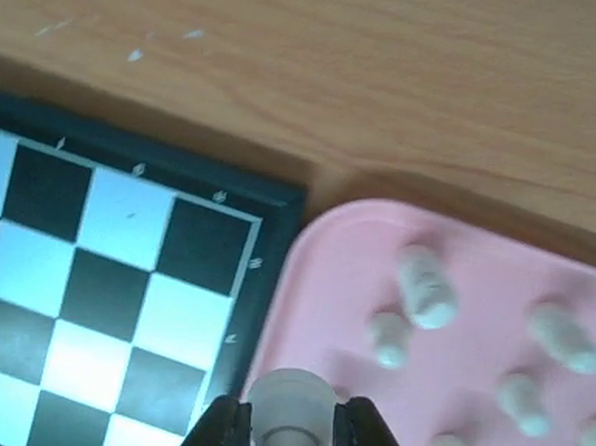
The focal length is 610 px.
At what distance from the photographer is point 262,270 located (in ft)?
0.747

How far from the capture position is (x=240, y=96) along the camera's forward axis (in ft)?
0.759

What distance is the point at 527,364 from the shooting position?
241 mm

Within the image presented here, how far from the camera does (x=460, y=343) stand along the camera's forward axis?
0.241 metres

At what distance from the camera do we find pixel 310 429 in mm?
94

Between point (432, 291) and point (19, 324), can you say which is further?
point (19, 324)

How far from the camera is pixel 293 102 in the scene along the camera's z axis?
0.230 m

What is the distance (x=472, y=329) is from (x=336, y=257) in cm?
6.1

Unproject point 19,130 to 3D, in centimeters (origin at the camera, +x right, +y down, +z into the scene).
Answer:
(-10.4, -3.4, 22.3)

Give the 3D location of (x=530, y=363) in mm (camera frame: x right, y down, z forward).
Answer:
(92, 55, 241)

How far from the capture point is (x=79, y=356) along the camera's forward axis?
9.46 inches

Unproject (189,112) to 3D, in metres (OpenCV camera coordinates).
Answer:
(-0.042, -0.043, 0.234)

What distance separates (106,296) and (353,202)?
0.335 feet

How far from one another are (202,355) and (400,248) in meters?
0.087

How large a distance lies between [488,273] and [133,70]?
0.517 ft

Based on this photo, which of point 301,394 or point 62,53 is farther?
point 62,53

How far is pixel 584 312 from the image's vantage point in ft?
0.771

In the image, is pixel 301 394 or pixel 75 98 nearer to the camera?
pixel 301 394

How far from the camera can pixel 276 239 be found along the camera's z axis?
22.5 cm

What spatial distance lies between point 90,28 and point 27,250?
0.292 ft

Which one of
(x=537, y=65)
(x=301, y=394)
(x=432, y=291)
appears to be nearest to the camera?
(x=301, y=394)

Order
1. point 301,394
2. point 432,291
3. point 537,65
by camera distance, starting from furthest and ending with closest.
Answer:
point 537,65, point 432,291, point 301,394

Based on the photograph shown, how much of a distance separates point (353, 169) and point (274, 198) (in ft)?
0.112
